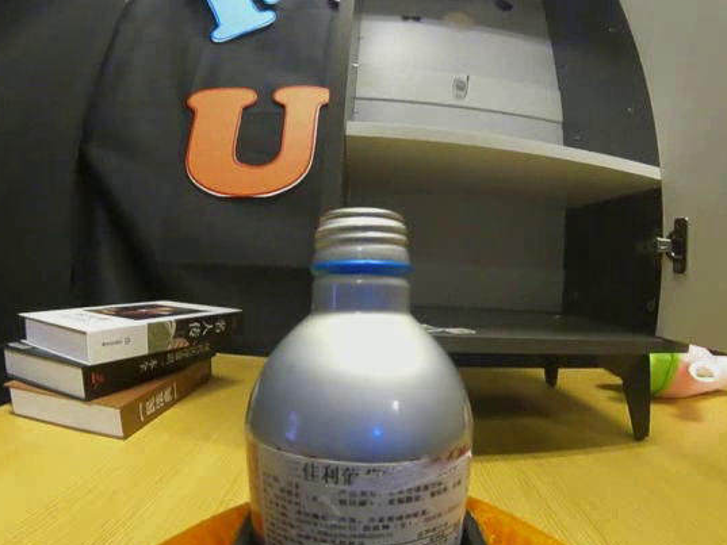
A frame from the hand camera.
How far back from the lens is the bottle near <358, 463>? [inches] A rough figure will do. about 3 inches
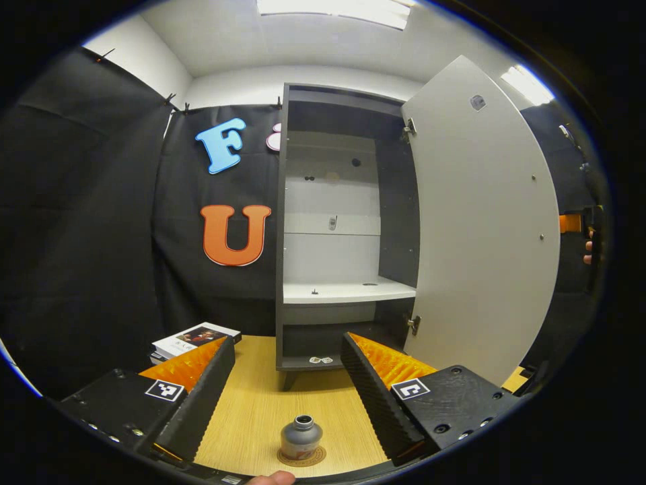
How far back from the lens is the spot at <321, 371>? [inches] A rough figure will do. about 23 inches
